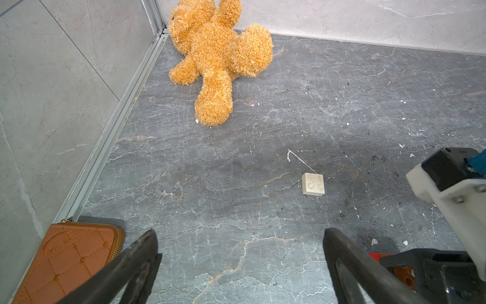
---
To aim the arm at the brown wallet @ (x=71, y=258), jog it 227 millimetres left and 138 millimetres down.
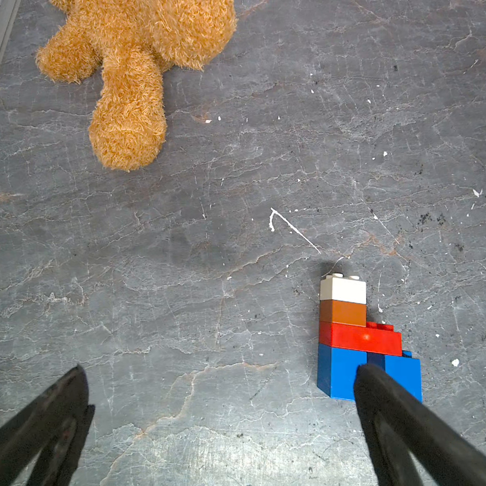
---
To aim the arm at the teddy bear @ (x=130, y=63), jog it 93 millimetres left and 107 millimetres up.
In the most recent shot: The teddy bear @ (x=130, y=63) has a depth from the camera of 273 millimetres.
